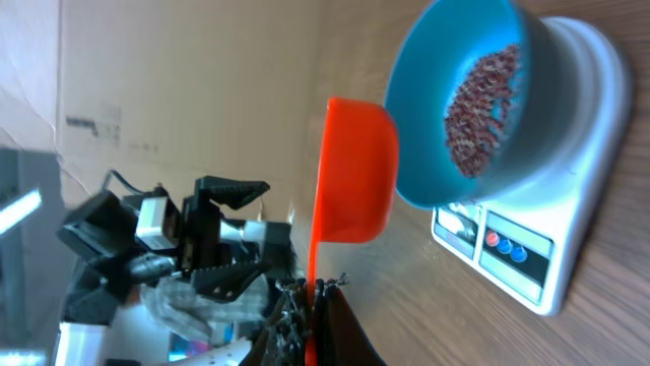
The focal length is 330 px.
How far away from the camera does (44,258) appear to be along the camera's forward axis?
3.07 metres

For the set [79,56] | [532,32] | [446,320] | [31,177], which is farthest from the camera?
[31,177]

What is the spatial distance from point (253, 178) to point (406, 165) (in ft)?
2.68

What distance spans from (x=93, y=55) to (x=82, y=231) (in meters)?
0.70

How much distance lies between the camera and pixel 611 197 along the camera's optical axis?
22.1 centimetres

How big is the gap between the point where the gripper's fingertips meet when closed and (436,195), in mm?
212

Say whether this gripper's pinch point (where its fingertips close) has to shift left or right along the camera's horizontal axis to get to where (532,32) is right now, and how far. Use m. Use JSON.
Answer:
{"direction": "right", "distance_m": 0.120}

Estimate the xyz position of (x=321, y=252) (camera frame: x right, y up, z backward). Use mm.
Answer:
(-2, -172, -800)

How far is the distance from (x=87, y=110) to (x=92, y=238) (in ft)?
2.29

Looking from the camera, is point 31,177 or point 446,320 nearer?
point 446,320

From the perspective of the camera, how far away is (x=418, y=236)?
430mm

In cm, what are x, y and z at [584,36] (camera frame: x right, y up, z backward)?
(17.8, 9.9, -22.1)

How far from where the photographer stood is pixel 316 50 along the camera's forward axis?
3.244 feet

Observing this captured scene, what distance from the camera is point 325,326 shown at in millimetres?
72

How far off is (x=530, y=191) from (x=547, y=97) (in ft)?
0.27

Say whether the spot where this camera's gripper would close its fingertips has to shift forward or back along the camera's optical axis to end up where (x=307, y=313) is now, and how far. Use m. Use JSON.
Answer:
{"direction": "back", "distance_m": 0.021}

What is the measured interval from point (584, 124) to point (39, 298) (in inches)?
168.63

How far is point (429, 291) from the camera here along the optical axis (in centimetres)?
39.8

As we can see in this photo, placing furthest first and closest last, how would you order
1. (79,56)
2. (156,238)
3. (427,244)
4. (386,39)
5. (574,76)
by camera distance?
1. (79,56)
2. (386,39)
3. (427,244)
4. (156,238)
5. (574,76)

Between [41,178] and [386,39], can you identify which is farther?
[41,178]

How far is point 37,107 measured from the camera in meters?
0.85

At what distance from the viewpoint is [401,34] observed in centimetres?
53.0

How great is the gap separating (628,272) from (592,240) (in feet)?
0.09

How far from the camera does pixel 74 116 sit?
884mm

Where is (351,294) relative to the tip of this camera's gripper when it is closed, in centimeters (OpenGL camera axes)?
(5.5, -17.3, -51.4)

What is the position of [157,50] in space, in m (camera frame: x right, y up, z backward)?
(-0.441, 0.352, -0.877)

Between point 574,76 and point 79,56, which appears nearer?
point 574,76
